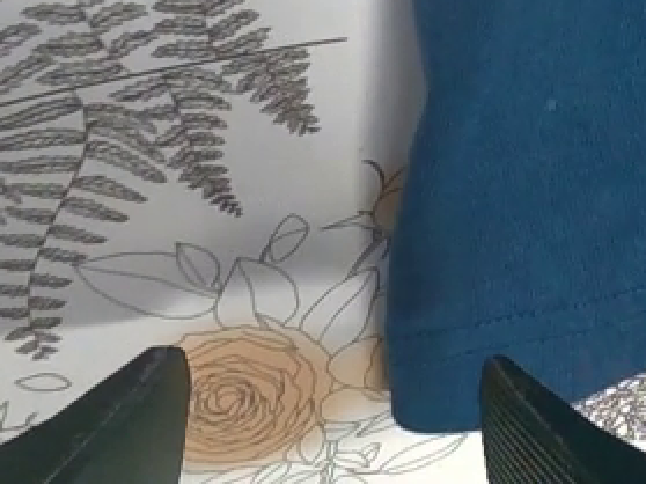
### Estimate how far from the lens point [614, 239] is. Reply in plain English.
Seen from the camera, point [614, 239] lies at a depth of 17 centimetres.

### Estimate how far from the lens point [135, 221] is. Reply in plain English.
Seen from the camera, point [135, 221] lies at a depth of 15 centimetres.

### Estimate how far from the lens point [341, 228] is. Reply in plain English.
Seen from the camera, point [341, 228] lies at a depth of 16 centimetres.

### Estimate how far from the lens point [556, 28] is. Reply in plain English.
Seen from the camera, point [556, 28] lies at a depth of 14 centimetres.

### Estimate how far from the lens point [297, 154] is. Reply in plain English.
Seen from the camera, point [297, 154] lies at a depth of 15 centimetres.

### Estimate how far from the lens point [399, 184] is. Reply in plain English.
Seen from the camera, point [399, 184] lies at a depth of 16 centimetres.

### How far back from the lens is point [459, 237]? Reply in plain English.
In this image, the depth of point [459, 237] is roughly 16 centimetres.

